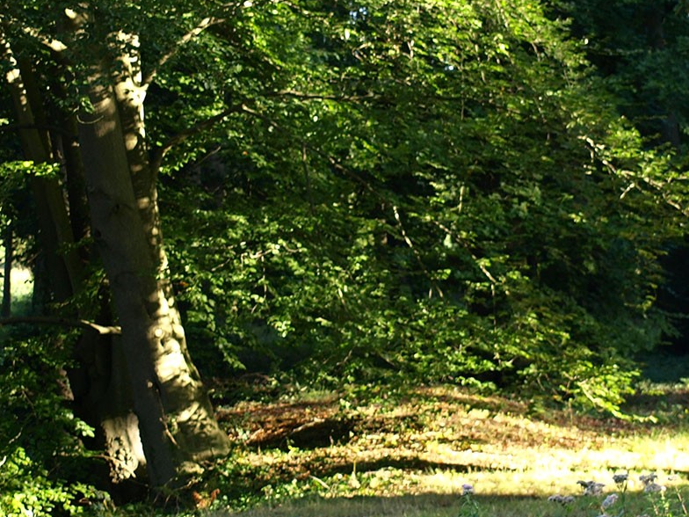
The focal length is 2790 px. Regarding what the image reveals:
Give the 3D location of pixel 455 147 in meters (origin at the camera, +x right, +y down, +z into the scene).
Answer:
(1.09, -1.09, 27.41)

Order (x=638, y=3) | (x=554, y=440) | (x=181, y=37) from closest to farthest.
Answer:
1. (x=181, y=37)
2. (x=554, y=440)
3. (x=638, y=3)

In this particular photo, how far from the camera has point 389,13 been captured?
27.0m

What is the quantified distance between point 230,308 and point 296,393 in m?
1.25

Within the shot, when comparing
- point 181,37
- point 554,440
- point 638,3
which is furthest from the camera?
point 638,3

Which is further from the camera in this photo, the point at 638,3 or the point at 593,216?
the point at 638,3

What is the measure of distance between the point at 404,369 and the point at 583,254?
9982mm

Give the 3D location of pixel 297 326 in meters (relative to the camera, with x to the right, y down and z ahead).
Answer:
(-0.48, 0.70, 28.49)

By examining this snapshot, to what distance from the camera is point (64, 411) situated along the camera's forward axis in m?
29.2

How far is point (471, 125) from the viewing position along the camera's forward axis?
27.3 m

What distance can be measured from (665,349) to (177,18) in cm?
3821

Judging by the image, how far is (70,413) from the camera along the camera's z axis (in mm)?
28841

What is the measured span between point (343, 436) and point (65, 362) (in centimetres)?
662

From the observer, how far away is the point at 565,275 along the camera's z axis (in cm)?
4030

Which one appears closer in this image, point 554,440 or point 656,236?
point 656,236

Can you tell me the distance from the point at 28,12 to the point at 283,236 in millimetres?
6945

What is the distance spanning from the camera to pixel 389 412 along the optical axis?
3587 centimetres

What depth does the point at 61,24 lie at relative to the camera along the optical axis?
2321cm

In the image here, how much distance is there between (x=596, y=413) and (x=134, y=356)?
610 inches

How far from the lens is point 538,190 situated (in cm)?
2854

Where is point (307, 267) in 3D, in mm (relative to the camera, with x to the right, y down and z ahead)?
(-377, 93, 28181)

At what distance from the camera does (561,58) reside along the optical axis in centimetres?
2864

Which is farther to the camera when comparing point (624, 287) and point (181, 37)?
point (624, 287)
